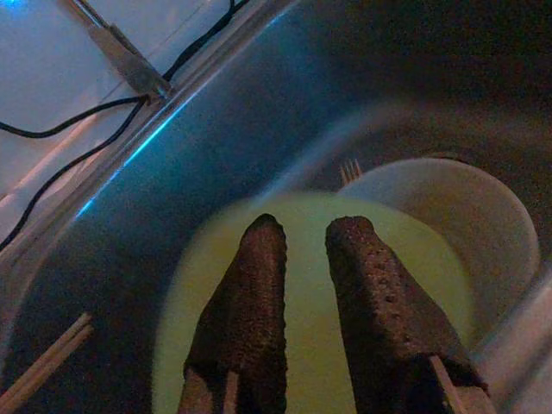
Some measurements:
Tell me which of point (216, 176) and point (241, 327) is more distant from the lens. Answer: point (216, 176)
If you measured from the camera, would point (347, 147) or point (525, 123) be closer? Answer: point (525, 123)
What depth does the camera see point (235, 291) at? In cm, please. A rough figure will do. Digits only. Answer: 7
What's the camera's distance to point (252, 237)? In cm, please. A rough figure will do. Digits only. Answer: 9
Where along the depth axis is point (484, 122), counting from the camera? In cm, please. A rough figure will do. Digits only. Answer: 34
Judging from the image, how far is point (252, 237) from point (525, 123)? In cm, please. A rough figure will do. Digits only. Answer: 34
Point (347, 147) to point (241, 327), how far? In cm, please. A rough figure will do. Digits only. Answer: 40
